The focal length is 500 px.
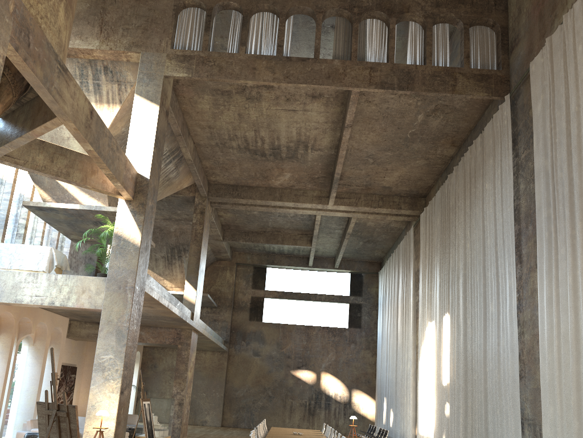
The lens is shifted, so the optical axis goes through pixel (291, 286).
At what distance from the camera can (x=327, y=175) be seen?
17.4 m

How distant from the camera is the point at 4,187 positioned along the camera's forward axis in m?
13.5

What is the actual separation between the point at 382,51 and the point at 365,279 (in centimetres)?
1664

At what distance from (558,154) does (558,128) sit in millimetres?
485

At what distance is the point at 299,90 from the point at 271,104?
39.9 inches

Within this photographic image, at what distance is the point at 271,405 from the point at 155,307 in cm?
1440

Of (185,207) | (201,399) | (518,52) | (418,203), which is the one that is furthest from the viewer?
(201,399)

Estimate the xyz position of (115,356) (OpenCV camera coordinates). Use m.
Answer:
(-3.57, 1.42, 10.16)

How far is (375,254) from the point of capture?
26.3m

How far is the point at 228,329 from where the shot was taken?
88.0ft

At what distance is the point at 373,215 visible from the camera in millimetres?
19332

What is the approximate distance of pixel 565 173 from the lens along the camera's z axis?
844cm

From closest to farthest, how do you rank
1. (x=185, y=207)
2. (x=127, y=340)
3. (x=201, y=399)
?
1. (x=127, y=340)
2. (x=185, y=207)
3. (x=201, y=399)

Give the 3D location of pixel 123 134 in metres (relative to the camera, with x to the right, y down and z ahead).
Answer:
(-4.48, -4.05, 13.33)

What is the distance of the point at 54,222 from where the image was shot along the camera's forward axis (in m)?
14.3

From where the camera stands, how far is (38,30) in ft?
21.8

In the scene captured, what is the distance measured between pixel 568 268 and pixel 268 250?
1980 centimetres

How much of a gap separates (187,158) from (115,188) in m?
5.45

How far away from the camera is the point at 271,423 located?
2611cm

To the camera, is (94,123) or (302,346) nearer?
(94,123)

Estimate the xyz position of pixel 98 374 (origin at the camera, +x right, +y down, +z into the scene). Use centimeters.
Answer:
(-389, 176, 1009)

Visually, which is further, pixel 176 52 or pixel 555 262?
pixel 176 52
